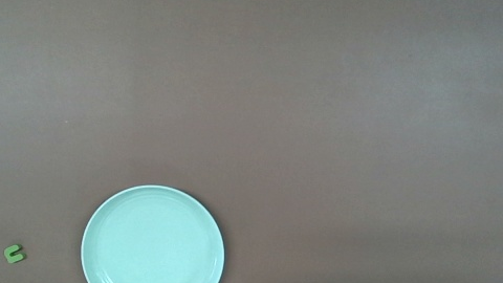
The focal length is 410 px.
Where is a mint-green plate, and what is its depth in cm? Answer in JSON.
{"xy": [151, 251], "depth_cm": 58.3}
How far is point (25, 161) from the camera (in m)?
0.571
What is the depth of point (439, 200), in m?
0.572
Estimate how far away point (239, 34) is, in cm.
54.2
